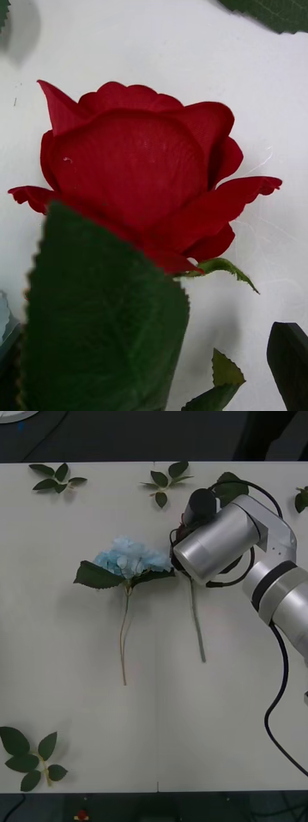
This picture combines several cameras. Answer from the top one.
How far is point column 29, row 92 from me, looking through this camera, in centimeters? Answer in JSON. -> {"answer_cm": 13.6}
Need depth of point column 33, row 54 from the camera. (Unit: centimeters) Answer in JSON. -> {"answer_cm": 13.6}
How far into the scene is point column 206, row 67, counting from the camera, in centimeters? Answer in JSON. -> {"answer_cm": 13.2}
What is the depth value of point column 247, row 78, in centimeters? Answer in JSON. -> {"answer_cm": 13.1}
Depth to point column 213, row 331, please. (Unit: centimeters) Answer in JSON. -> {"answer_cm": 12.7}
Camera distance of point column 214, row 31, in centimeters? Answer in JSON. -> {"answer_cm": 13.3}
